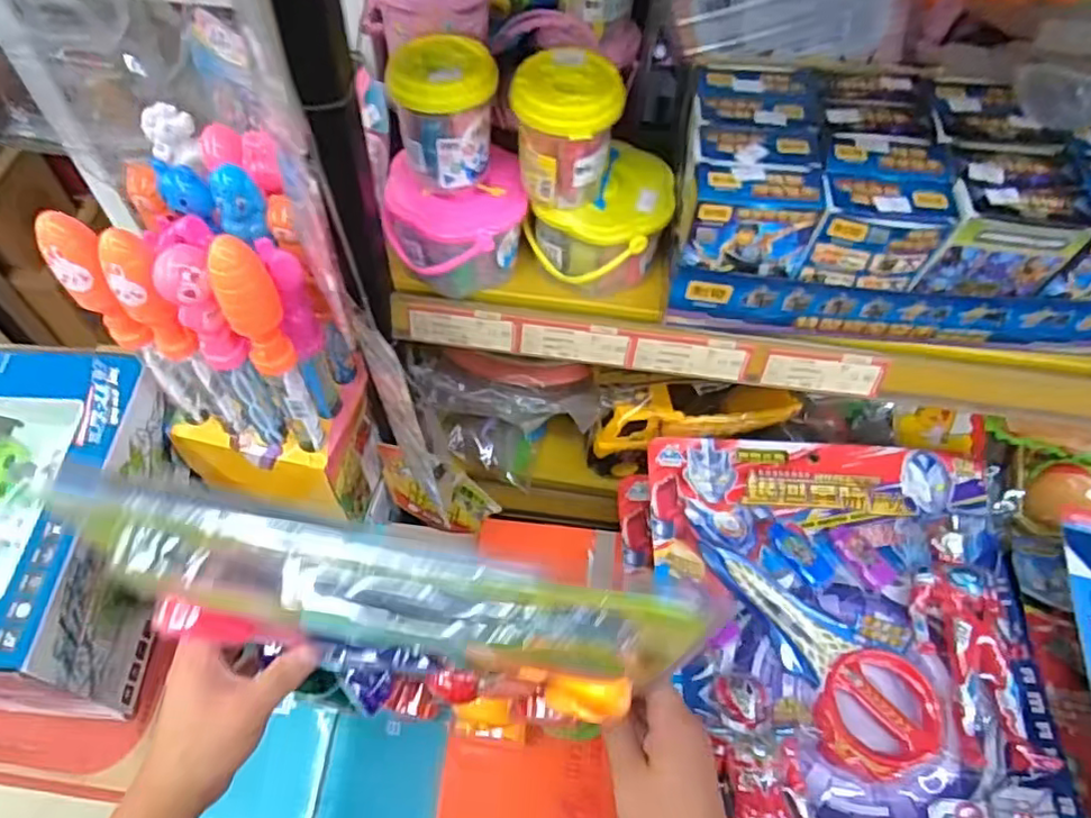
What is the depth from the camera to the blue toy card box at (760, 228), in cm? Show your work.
Opposite edges: (679, 215), (824, 215)
True size across the line of sight ~ 9.8 cm
Size in the image = 824 - 679 = 145 px
Focal length ~ 690 px
Distance from the camera = focal length * true size / size in the image = 690 * 9.8 / 145 = 46.6 cm
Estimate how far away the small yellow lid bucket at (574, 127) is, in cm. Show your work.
Opposite edges: (566, 47), (566, 209)
True size across the line of sight ~ 11.0 cm
Size in the image = 209 - 47 = 162 px
Distance from the camera = focal length * true size / size in the image = 690 * 11.0 / 162 = 46.9 cm
